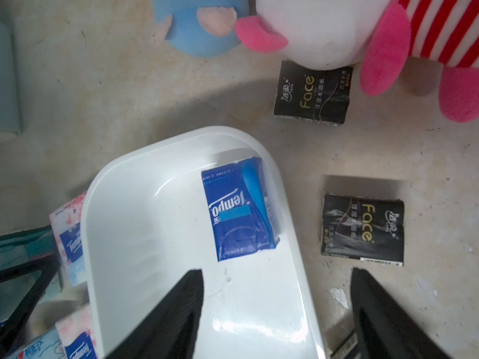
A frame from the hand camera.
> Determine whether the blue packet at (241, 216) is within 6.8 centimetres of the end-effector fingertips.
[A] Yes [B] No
B
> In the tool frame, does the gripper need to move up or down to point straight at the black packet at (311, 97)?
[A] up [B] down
A
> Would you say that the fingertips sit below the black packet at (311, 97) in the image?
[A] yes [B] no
A
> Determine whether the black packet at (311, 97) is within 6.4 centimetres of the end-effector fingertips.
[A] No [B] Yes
A
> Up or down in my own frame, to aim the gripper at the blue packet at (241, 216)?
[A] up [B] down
B
